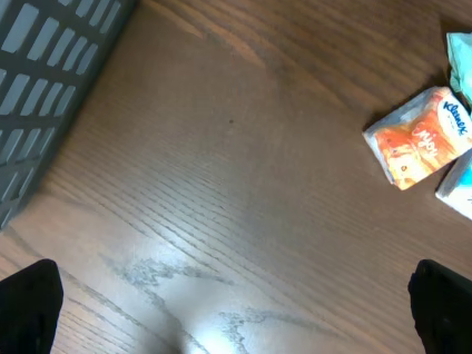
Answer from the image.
Query: To protect a centred gripper from the orange packet located at (x=423, y=136), on which side should a bumper pad go, left or right?
Result: Right.
Query: Would pulling the orange packet located at (x=423, y=136) to the left bring it closer to the centre of the photo?
Result: Yes.
